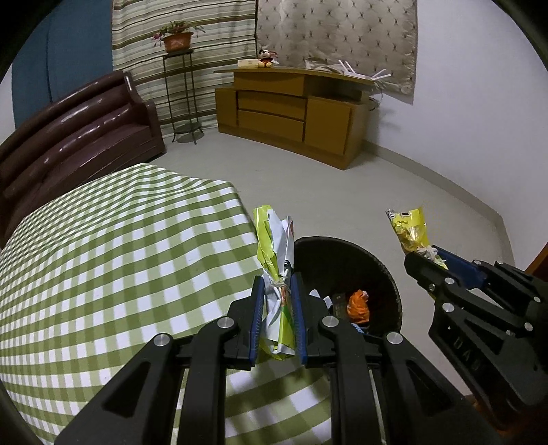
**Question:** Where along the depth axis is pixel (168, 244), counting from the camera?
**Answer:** 0.166 meters

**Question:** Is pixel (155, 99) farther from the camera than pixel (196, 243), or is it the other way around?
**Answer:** pixel (155, 99)

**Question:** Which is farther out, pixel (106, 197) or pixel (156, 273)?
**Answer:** pixel (106, 197)

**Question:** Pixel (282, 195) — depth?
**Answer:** 1.077 meters

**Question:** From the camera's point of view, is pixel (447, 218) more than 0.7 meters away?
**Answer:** yes

